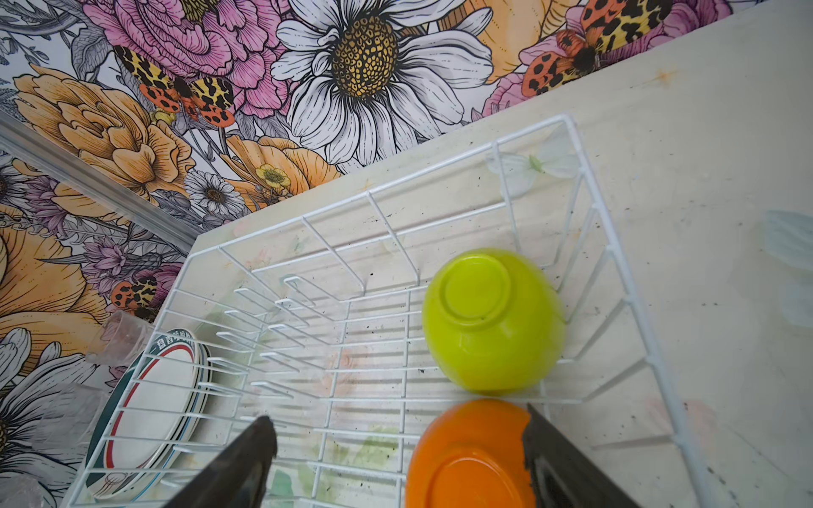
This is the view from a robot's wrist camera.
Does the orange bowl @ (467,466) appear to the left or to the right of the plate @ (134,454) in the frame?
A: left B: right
B
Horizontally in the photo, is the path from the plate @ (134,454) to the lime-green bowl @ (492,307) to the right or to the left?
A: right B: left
A
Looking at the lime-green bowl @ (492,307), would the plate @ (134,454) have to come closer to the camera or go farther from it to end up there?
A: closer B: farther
A
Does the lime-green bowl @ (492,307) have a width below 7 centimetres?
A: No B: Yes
A
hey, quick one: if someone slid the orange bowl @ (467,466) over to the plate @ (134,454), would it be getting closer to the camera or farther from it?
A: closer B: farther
B
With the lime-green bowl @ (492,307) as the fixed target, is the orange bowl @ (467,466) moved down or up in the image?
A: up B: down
A
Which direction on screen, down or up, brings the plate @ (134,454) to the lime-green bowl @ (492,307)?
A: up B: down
A
